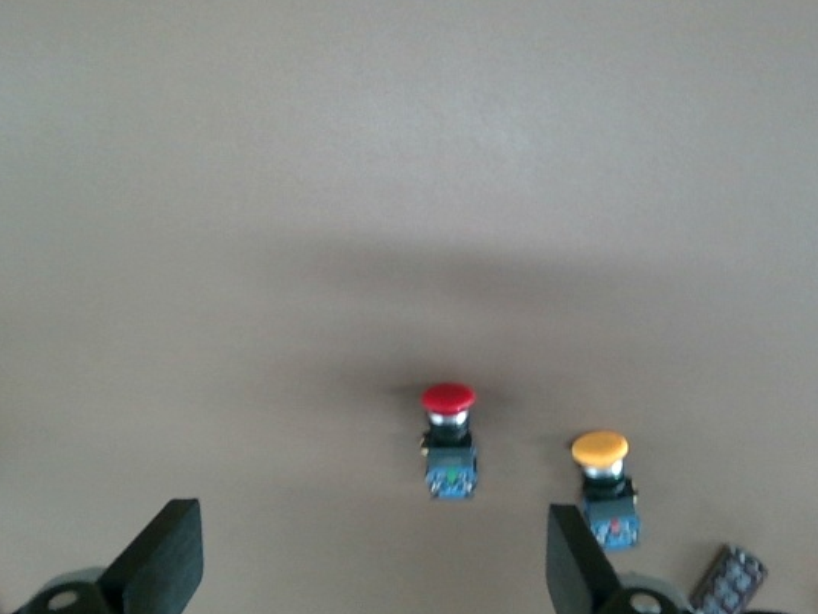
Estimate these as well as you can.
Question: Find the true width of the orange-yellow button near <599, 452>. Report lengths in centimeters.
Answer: 3.9cm.

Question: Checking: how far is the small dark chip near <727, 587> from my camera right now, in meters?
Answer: 0.428m.

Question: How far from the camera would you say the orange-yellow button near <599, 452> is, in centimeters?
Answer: 41.3cm.

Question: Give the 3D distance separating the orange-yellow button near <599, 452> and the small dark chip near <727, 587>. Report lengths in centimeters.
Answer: 14.4cm.

